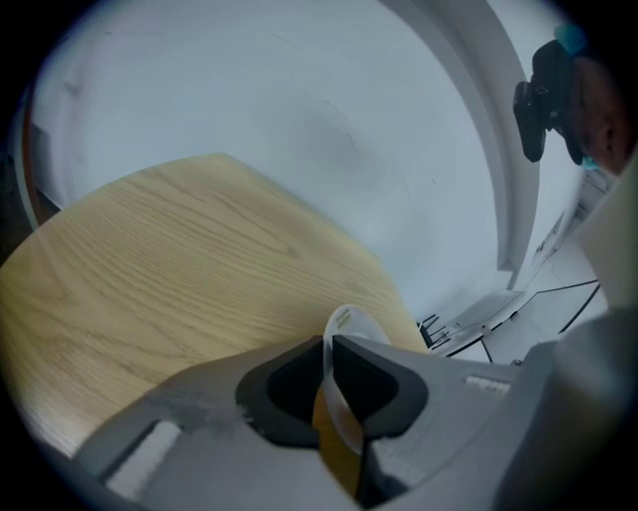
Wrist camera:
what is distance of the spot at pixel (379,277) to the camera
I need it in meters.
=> 0.378
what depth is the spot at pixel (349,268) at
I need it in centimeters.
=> 29.8
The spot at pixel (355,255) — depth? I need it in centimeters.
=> 37.3
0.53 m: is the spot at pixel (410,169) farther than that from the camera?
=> no
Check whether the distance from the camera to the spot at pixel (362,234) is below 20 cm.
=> no
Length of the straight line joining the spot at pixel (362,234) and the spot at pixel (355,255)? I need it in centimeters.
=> 14.6
